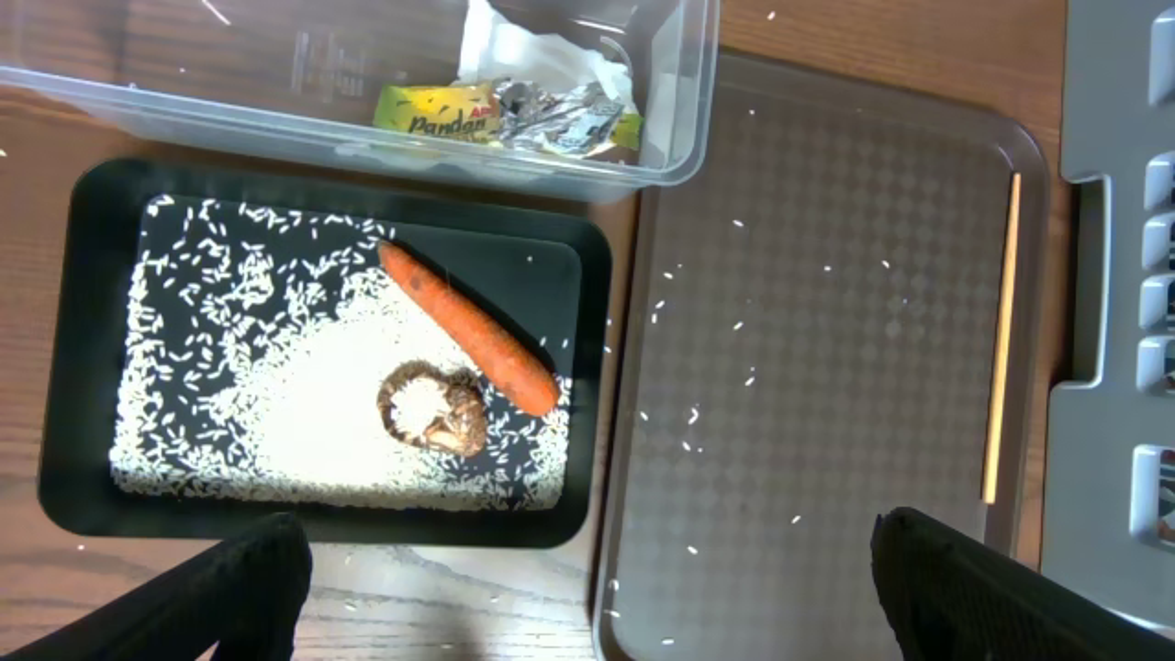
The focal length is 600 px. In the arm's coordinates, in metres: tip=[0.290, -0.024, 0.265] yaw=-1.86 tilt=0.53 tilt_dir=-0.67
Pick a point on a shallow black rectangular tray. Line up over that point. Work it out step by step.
Shallow black rectangular tray: pixel (65, 331)
Going straight down, the gripper lands at: (495, 398)
Error right in the image ≈ -0.222 m
Error up in the image ≈ 0.036 m
Image right, in the arm's axes = (cos(yaw), sin(yaw)) = (cos(-1.86), sin(-1.86)) = (-0.285, -0.958)
Image up, in the arm's axes = (-sin(yaw), cos(yaw)) = (0.958, -0.285)
Move = error right × image right + error up × image up = -0.222 × (-0.285, -0.958) + 0.036 × (0.958, -0.285) = (0.098, 0.202) m
Goal = tip + move = (0.290, -0.024) + (0.098, 0.202) = (0.388, 0.178) m
Length of the move = √(0.098² + 0.202²) = 0.225 m
Already lined up (within 0.02 m)? 0.225 ≥ 0.02, so no
